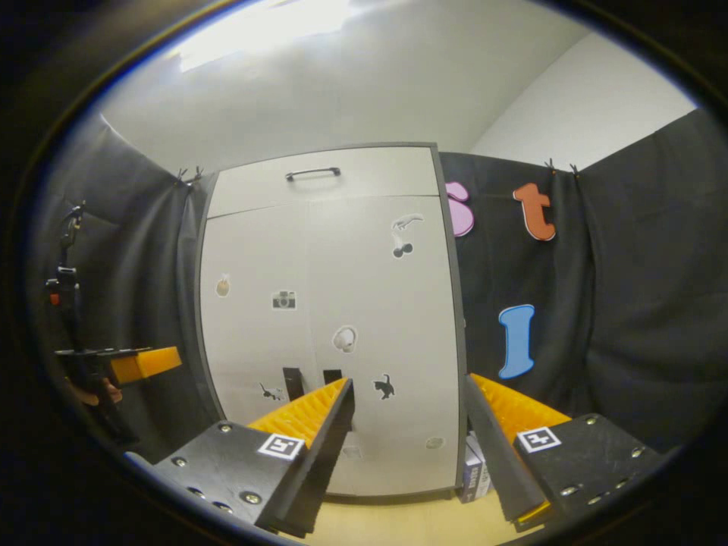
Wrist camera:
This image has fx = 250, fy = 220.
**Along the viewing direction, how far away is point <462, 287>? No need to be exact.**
Approximately 79 cm.

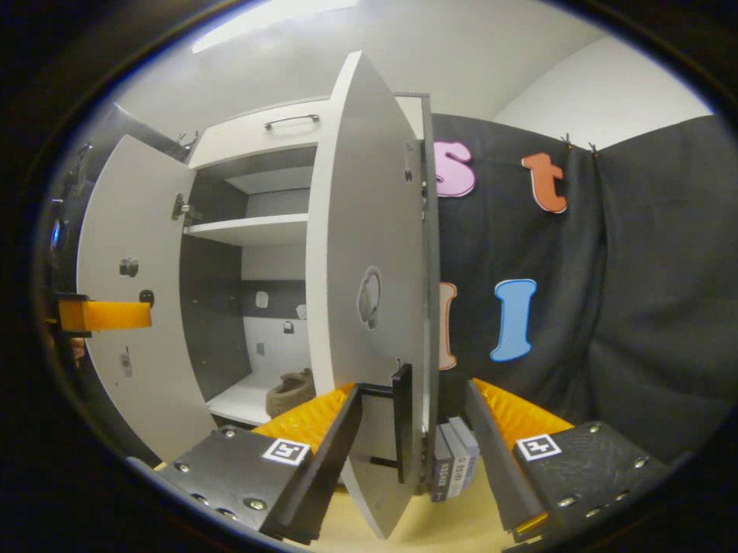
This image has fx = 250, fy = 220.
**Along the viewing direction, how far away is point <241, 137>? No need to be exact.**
Approximately 41 cm.

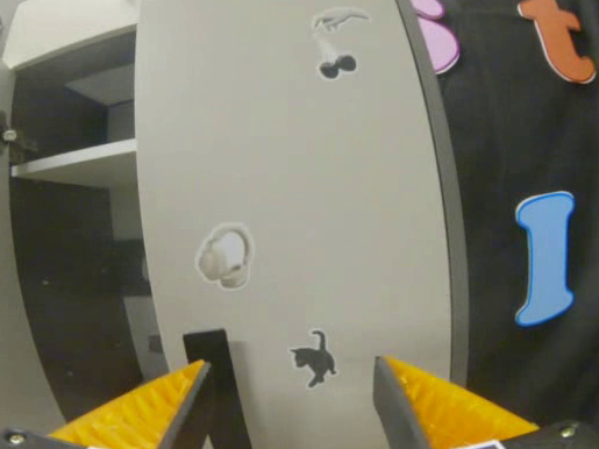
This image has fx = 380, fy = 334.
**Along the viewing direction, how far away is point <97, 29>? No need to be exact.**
Approximately 35 cm.

